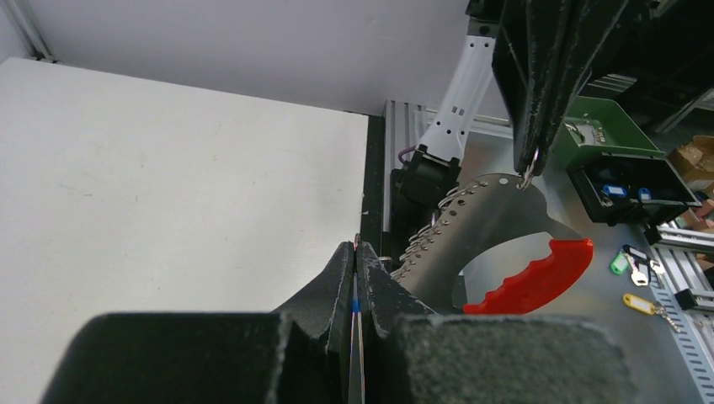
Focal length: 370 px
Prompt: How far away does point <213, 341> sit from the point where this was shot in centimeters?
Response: 3.2

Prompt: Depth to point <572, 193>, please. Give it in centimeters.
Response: 71.1

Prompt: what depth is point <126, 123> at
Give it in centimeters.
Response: 63.5

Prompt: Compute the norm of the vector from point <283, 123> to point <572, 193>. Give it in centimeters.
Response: 57.9

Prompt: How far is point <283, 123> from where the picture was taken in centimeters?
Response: 70.1

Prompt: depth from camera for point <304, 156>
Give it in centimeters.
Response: 65.6

